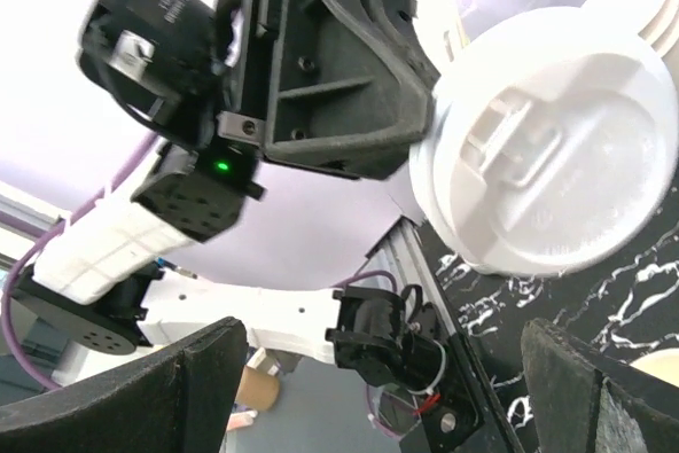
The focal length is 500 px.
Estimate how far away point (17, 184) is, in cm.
64.9
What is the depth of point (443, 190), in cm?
15.3
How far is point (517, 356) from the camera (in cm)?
50.2
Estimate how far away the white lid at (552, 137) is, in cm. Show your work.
Real size ≈ 8.2 cm
Opposite edges: (501, 270), (597, 20)
Size in pixels = √((597 - 501)² + (270 - 20)²) = 268 px
Depth = focal length × real size / size in pixels = 500 × 8.2 / 268 = 15.3 cm
